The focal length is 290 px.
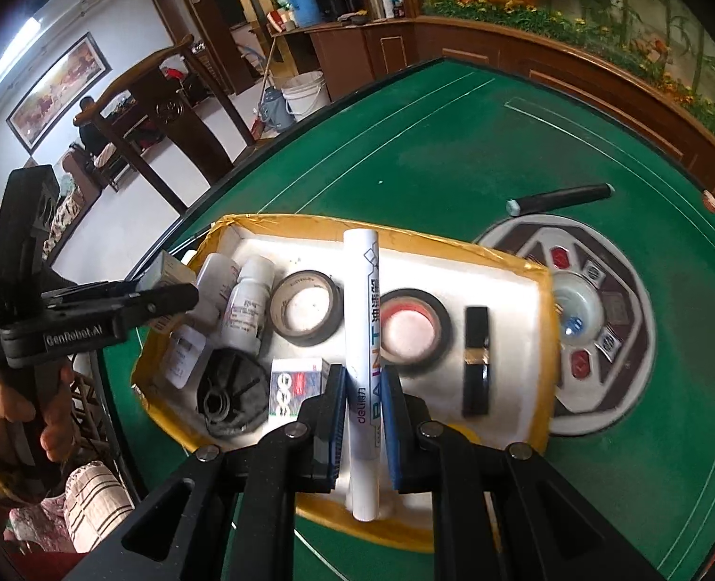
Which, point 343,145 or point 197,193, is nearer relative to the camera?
point 343,145

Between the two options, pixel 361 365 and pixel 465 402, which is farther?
pixel 465 402

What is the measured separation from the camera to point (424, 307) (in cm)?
19.6

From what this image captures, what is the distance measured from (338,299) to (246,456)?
15.2 cm

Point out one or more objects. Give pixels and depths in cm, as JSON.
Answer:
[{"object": "white paint marker", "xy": [365, 339], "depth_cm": 11.9}, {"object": "round control panel", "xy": [596, 310], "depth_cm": 17.1}, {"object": "black disc", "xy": [229, 395], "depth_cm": 18.1}, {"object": "yellow-taped box", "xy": [549, 339], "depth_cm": 14.6}, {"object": "black lipstick", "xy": [476, 360], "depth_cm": 17.0}, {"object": "black pen", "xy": [561, 198], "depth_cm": 22.1}]

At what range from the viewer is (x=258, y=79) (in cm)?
287.6

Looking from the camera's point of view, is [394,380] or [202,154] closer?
[394,380]

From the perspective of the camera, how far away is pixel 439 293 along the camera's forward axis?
0.667ft

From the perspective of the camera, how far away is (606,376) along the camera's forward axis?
14.6 cm

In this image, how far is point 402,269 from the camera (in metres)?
0.219

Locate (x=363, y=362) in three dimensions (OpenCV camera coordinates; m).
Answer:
(0.002, 0.030, 0.118)

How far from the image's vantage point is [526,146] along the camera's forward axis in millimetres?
275

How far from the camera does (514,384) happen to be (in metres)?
0.161

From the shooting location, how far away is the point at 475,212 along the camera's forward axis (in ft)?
0.798

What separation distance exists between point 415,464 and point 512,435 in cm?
12.0

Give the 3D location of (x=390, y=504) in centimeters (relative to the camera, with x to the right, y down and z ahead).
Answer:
(1.9, 12.5, 13.6)

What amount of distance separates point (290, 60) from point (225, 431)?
7.232 ft

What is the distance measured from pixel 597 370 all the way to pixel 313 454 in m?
0.204
